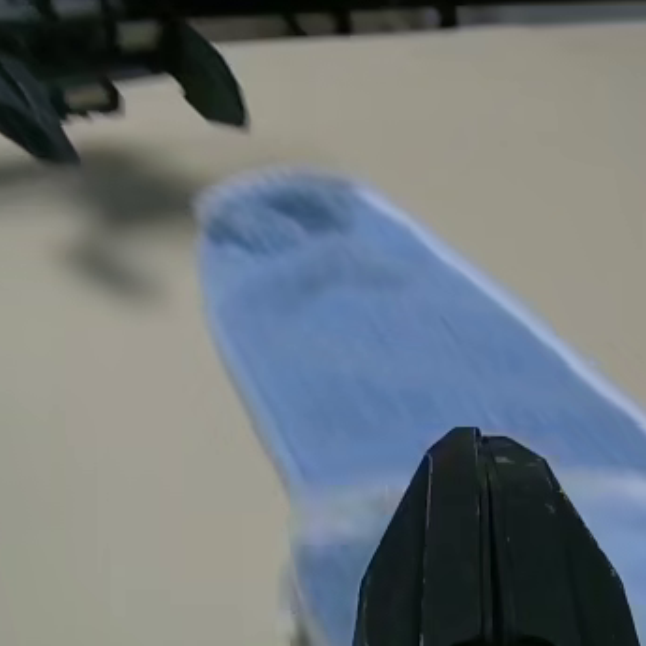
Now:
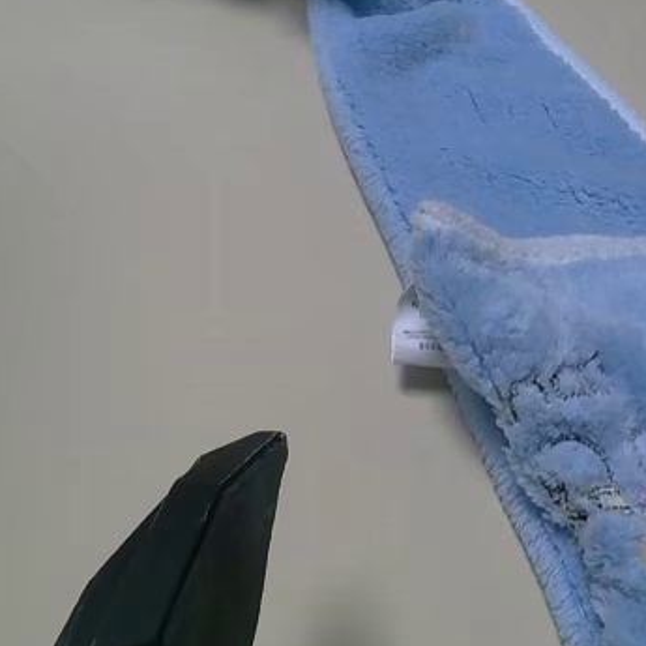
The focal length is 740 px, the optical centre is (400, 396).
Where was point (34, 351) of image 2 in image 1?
out of view
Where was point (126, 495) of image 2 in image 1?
out of view
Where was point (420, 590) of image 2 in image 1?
out of view
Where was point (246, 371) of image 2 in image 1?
out of view
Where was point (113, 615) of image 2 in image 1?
on the gripper
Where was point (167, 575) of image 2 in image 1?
on the gripper
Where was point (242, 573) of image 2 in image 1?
on the gripper
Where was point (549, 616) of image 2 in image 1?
out of view
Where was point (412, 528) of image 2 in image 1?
out of view
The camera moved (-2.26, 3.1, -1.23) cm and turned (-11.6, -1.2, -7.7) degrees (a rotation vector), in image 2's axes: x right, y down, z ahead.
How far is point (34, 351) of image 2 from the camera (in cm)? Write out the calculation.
In image 1: out of view, so can't triangulate
Estimated depth ≈ 20.8 cm
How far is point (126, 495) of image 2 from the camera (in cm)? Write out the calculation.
In image 1: out of view, so can't triangulate
Estimated depth ≈ 18.3 cm
